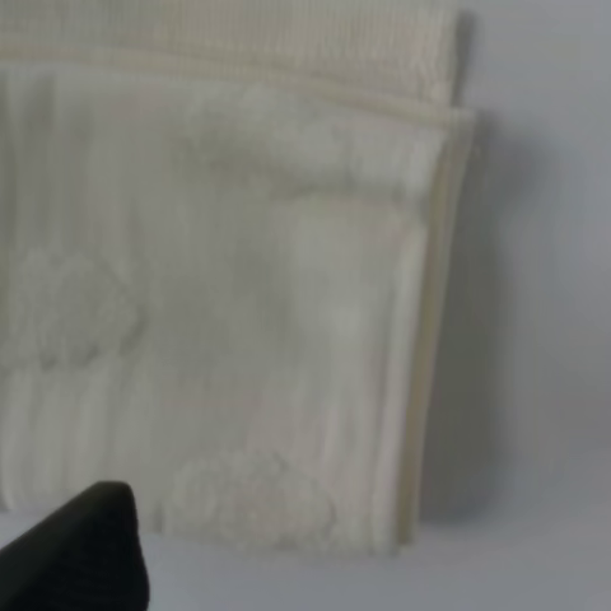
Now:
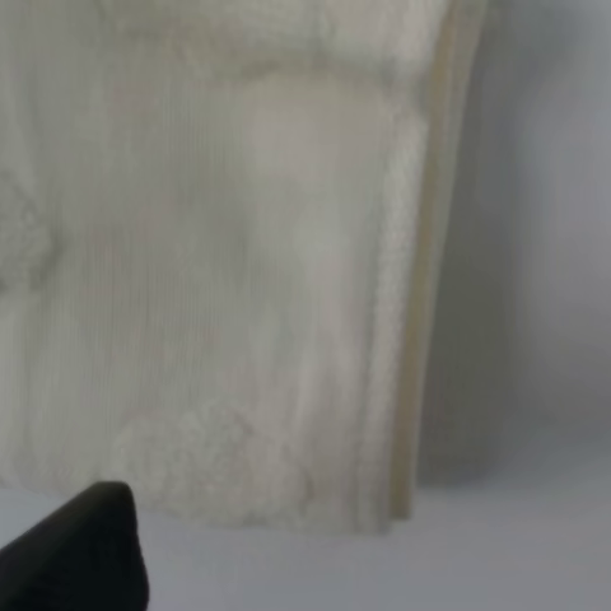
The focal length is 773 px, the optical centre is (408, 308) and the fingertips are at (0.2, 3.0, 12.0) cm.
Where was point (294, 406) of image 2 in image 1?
[322, 448]
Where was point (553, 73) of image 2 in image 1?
[525, 189]
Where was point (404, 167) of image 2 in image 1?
[409, 260]
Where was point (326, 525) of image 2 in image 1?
[346, 545]
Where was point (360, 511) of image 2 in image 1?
[375, 531]
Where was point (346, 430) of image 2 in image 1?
[363, 466]
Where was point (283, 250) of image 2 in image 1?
[314, 324]
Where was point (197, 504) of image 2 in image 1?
[241, 529]
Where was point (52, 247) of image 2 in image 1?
[138, 322]
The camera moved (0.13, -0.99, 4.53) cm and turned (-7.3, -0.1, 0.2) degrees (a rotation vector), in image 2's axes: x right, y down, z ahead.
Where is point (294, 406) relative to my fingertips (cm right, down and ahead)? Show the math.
Same point in image 1: (322, 448)
Lens distortion: small
Without the rotation = (322, 448) rotated by (7.3, 0.1, -0.2) degrees = (325, 348)
Disparity in y = 348 − 406 = -58 px
Pixels from centre = 348 − 308 = 40 px
Depth = (focal length × move down − pixels from centre × move ahead) ÷ disparity = (773 × (-0.99) − 40 × 4.53) ÷ (-58) = (-765.27 − 181.2) ÷ (-58) = -946.47 ÷ (-58) = 16.3 cm
Right of the camera = (x − centre x) × depth ÷ focal length = (294 − 408) × 16.3 ÷ 773 = -2.4 cm
Down from the camera = (y − centre y) × depth ÷ focal length = (406 − 308) × 16.3 ÷ 773 = 2.1 cm
From the fingertips = (right, down, depth) − fingertips = (-2.4, 2.1, 16.3) − (0.2, 3.0, 12.0) = (-2.6, -0.9, 4.3) cm
Between the fingers? no
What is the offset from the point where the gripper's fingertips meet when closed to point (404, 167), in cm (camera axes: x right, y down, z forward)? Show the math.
Same point in image 1: (409, 260)
Lens distortion: small
Without the rotation = (409, 260) rotated by (7.3, 0.1, -0.2) degrees = (410, 160)
Disparity in y = 160 − 167 = -7 px, too small to triangulate
Estimated depth ≈ 14.1 cm
Right of the camera = (x − centre x) × depth ÷ focal length = (404 − 408) × 14.1 ÷ 773 = -0.1 cm
Down from the camera = (y − centre y) × depth ÷ focal length = (167 − 308) × 14.1 ÷ 773 = -2.6 cm
From the fingertips = (right, down, depth) − fingertips = (-0.1, -2.6, 14.1) − (0.2, 3.0, 12.0) = (-0.3, -5.6, 2.1) cm
Between the fingers? no
